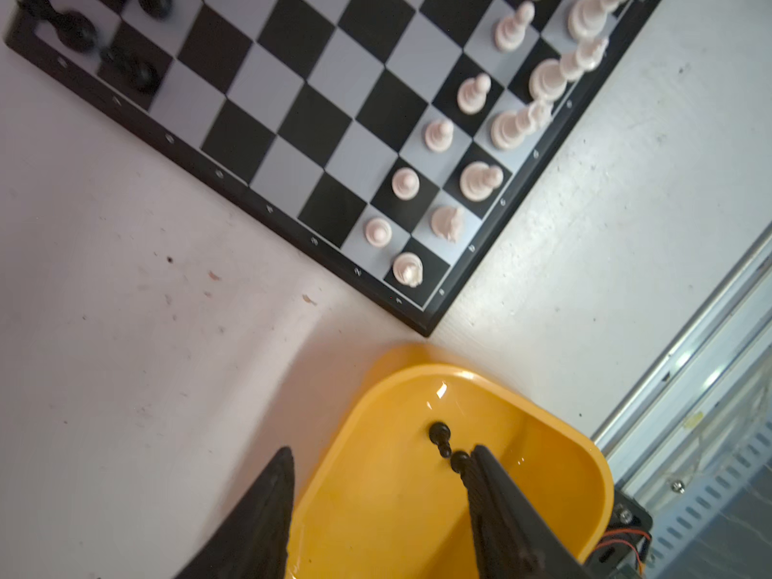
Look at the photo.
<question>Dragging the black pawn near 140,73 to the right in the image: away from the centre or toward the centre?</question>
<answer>toward the centre</answer>
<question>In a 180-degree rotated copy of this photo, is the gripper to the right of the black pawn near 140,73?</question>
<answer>no</answer>
